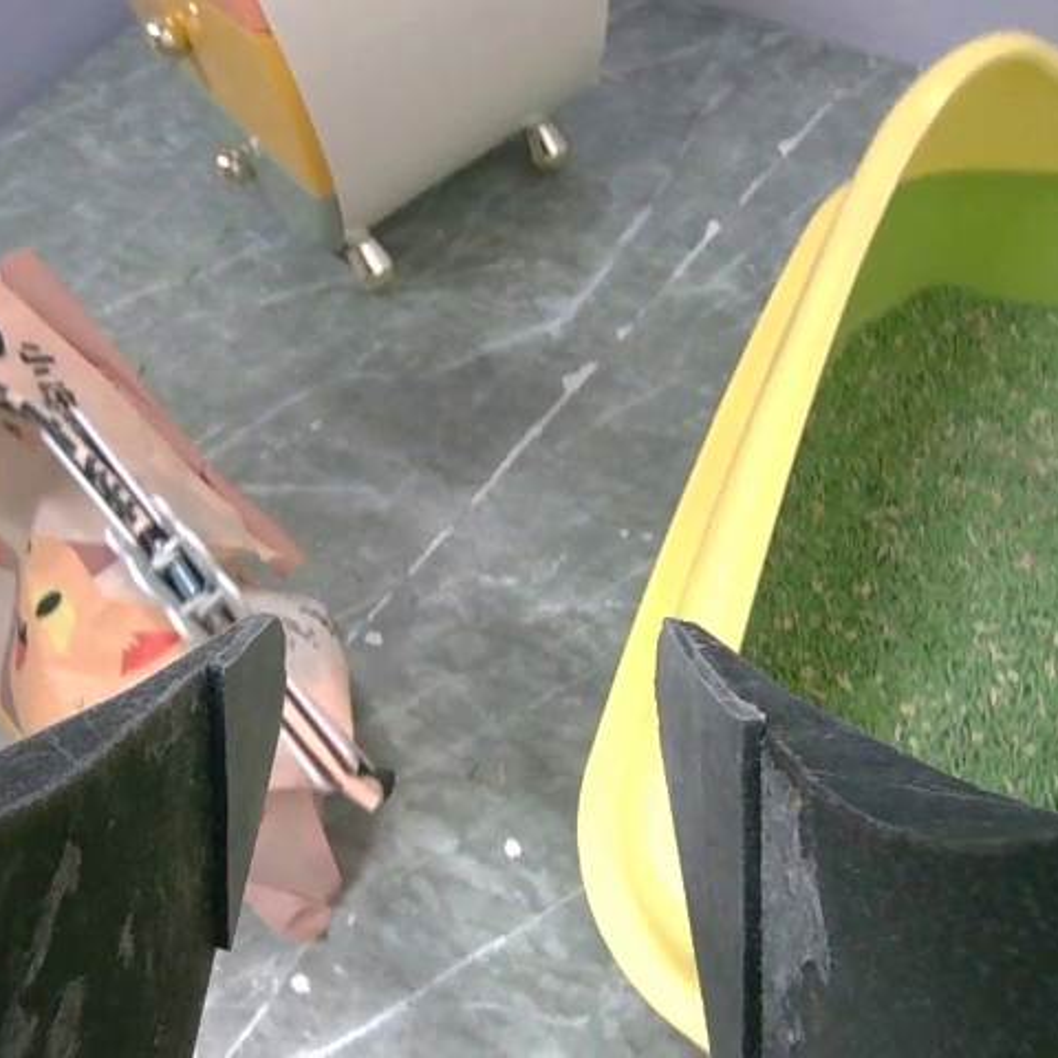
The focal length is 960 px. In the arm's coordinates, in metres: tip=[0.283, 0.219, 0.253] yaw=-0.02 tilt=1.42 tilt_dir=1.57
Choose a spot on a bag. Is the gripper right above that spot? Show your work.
Bag: at (65, 622)
Spot straight below the gripper: (580, 868)
Offset right in the image ≈ -0.174 m
Offset up in the image ≈ 0.083 m
Image right, in the arm's axes = (cos(yaw), sin(yaw)) = (cos(-0.02), sin(-0.02)) = (1.000, -0.020)
Image up, in the arm's axes = (-sin(yaw), cos(yaw)) = (0.020, 1.000)
Move = offset right * image right + offset up * image up = -0.174 * (1.000, -0.020) + 0.083 * (0.020, 1.000) = (-0.172, 0.086) m
Goal = tip + move = (0.283, 0.219) + (-0.172, 0.086) = (0.111, 0.305) m
Length of the move = sqrt((-0.172)^2 + 0.086^2) = 0.192 m
Lined up (within 0.02 m)? 0.192 >= 0.02, so no
